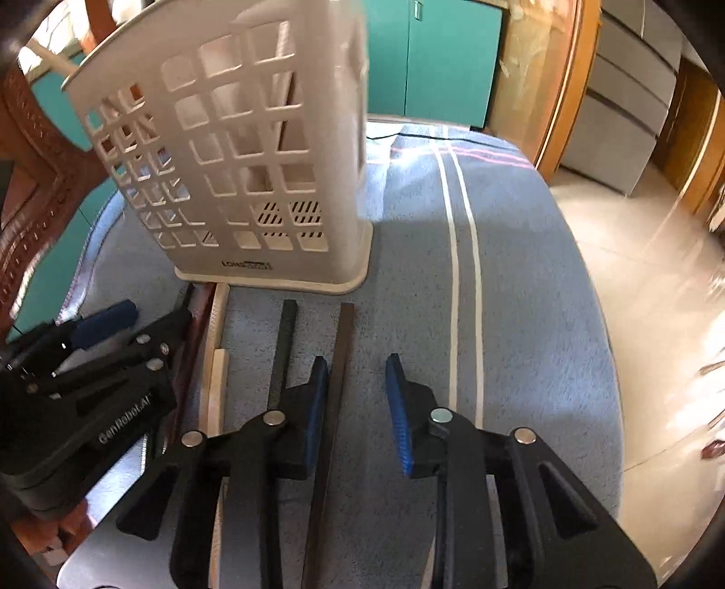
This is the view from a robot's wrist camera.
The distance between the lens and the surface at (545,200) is 6.8 inches.
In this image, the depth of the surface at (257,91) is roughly 2.6 inches.
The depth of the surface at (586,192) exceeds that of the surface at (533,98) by 13.4 inches.
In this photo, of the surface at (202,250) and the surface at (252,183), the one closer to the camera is the surface at (252,183).
